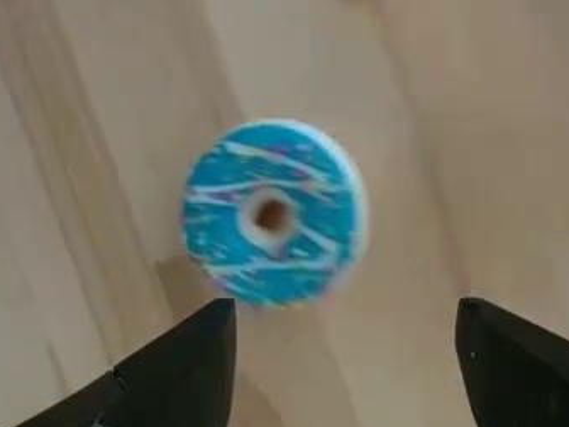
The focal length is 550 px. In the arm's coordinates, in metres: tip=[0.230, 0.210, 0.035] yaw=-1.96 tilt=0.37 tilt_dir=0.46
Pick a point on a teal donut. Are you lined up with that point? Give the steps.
Teal donut: at (273, 236)
Spot straight below the gripper: (390, 285)
Offset right in the picture ≈ -0.026 m
Offset up in the picture ≈ 0.015 m
Picture right, in the arm's axes = (cos(yaw), sin(yaw)) = (cos(-1.96), sin(-1.96)) = (-0.379, -0.925)
Picture up, in the arm's axes = (-sin(yaw), cos(yaw)) = (0.925, -0.379)
Move = offset right · picture right + offset up · picture up = -0.026 · (-0.379, -0.925) + 0.015 · (0.925, -0.379) = (0.024, 0.018) m
Target = tip + move = (0.230, 0.210) + (0.024, 0.018) = (0.254, 0.228) m
Length of the move = √(0.024² + 0.018²) = 0.030 m
Lined up (within 0.02 m)? 0.030 ≥ 0.02, so no
